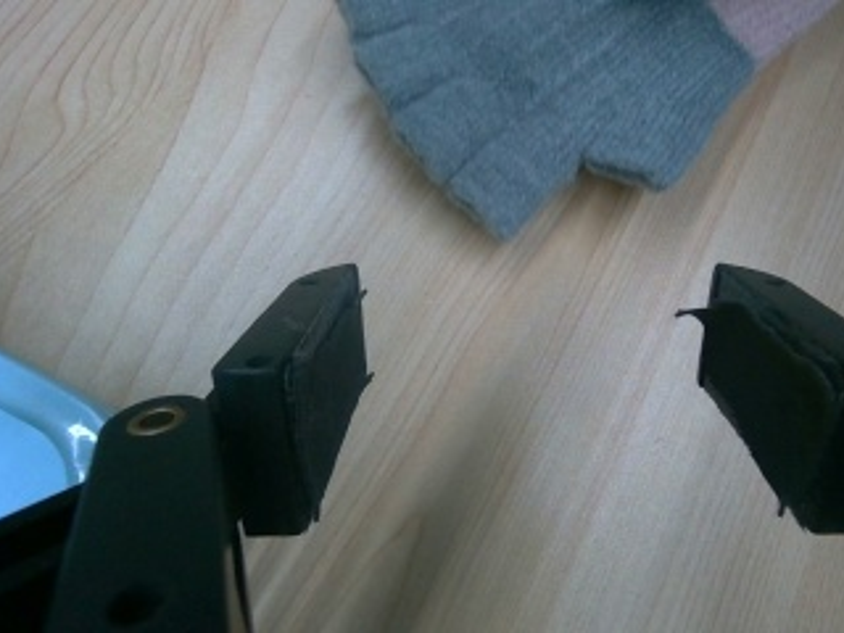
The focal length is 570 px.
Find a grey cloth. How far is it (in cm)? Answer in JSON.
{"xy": [531, 88], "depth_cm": 18.1}
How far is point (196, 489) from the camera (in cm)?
6.1
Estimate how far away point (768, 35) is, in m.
0.190
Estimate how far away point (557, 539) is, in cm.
15.5
